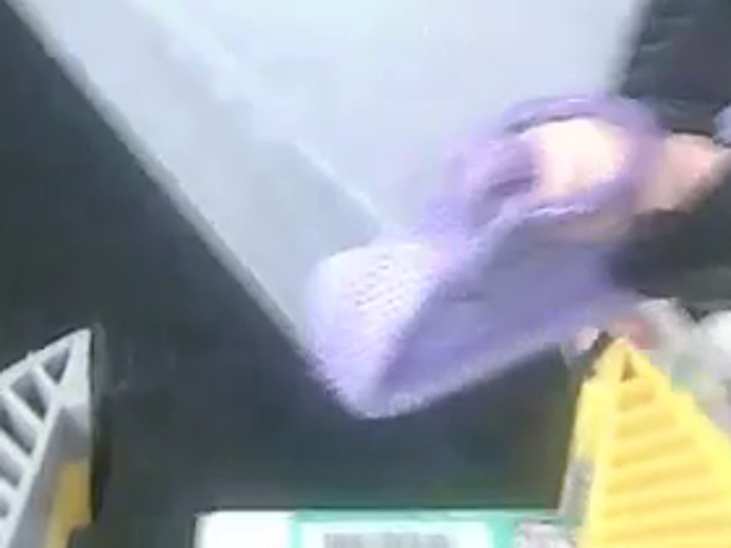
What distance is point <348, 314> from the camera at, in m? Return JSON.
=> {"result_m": 0.165}
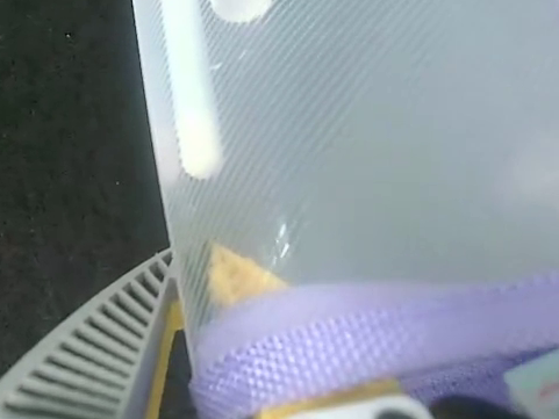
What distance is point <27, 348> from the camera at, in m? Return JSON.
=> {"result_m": 0.259}
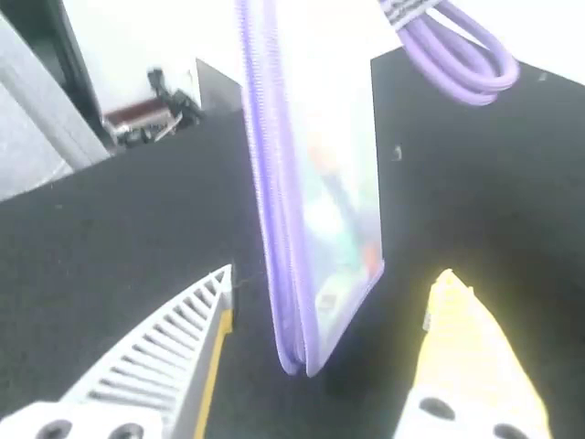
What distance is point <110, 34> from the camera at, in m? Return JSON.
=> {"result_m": 1.471}
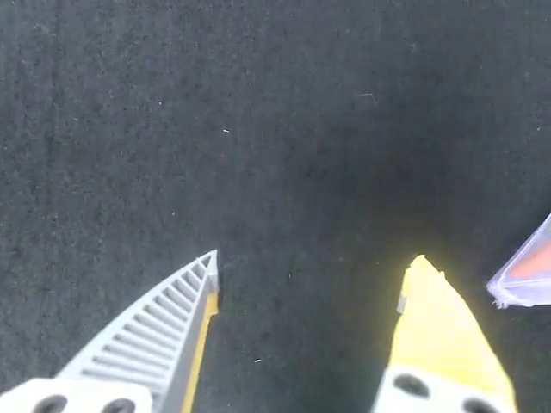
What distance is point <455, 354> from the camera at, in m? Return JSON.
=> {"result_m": 0.086}
